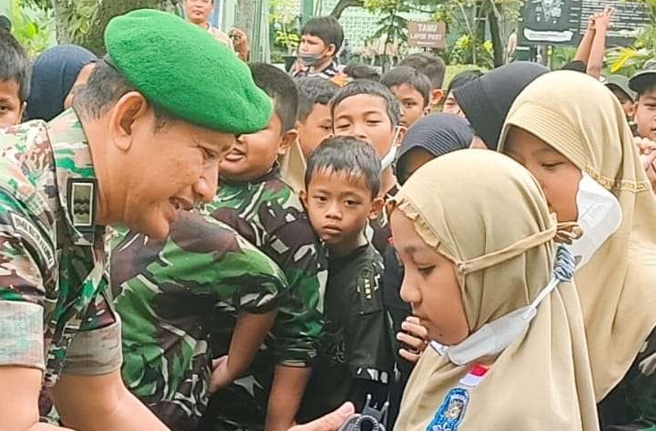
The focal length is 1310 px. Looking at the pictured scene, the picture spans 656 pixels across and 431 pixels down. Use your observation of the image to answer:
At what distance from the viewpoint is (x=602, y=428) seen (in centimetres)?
292

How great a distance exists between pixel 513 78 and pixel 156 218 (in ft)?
9.11

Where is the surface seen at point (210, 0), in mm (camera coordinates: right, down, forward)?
(-1042, -1903, 11746)

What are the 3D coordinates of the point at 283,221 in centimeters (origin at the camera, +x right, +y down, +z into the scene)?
(-13, 2, 377)

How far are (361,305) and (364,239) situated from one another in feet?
0.82

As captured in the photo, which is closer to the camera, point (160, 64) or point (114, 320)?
point (160, 64)

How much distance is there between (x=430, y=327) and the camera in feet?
9.03

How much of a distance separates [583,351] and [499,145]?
802mm

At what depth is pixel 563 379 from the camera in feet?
8.57

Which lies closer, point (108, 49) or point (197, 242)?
point (108, 49)

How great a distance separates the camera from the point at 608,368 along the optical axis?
2904 millimetres

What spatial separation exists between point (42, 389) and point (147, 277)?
75cm

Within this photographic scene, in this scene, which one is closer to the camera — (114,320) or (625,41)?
(114,320)

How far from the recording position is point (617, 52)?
17.4 metres

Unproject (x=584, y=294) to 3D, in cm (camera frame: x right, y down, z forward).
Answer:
(59, 18, 302)

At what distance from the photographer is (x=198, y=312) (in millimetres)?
3526

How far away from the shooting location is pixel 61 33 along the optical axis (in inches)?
493

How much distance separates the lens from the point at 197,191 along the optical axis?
2.18 m

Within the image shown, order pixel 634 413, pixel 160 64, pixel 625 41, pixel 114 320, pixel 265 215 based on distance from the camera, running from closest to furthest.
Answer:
pixel 160 64 < pixel 114 320 < pixel 634 413 < pixel 265 215 < pixel 625 41

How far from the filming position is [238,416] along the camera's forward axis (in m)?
3.90

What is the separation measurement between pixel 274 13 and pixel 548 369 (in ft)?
123

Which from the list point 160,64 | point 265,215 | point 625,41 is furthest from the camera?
point 625,41

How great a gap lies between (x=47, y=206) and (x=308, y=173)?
1985 mm
